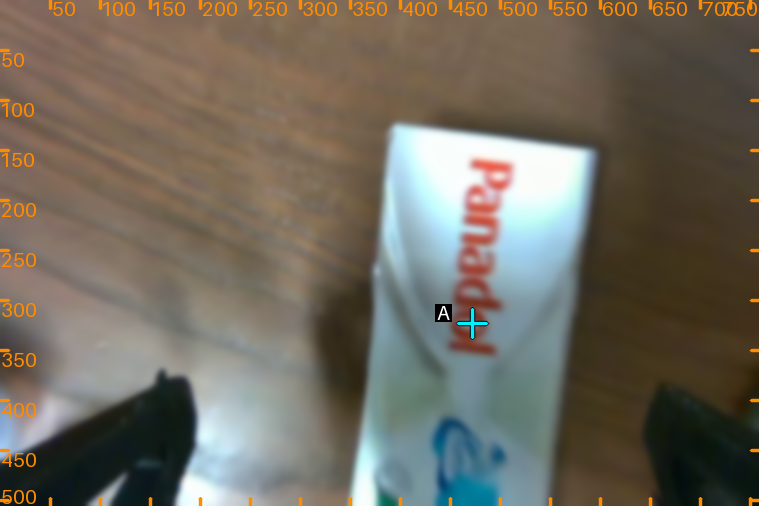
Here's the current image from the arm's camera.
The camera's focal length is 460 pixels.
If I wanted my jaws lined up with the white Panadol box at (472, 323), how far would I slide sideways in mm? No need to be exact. right: 13 mm
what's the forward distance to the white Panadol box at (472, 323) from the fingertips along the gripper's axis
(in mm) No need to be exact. 23 mm
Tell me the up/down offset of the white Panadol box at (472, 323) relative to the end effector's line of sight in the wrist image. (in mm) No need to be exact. up: 8 mm
